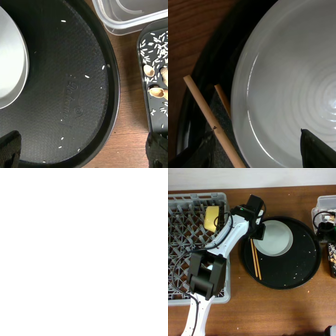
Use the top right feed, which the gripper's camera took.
- Please verify whether the lens is less than 2 in from the chopstick located at (210, 123).
- no
- How far into the scene is point (242, 100), counting from the camera?
- approx. 4.6 in
- Estimate how far from the lens point (207, 154) is.
- approx. 3.2 in
- how far away is point (245, 133) from the camera in this shot
- approx. 4.6 in
- please estimate depth for point (217, 92)
- approx. 4.8 in
- Point (275, 103) and point (223, 137): which is further from the camera?
- point (275, 103)
- Point (207, 154) from the chopstick located at (210, 123), distance?
- approx. 1.0 in
